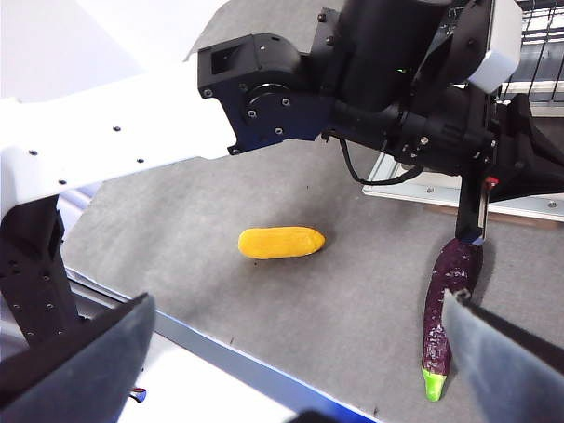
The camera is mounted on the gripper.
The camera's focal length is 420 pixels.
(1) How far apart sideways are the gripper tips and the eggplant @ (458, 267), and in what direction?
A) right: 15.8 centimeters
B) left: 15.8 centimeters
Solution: A
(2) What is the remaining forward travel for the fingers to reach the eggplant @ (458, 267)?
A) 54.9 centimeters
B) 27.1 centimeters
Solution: B
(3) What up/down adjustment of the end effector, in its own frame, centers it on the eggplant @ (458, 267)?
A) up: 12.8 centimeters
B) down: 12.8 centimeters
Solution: B
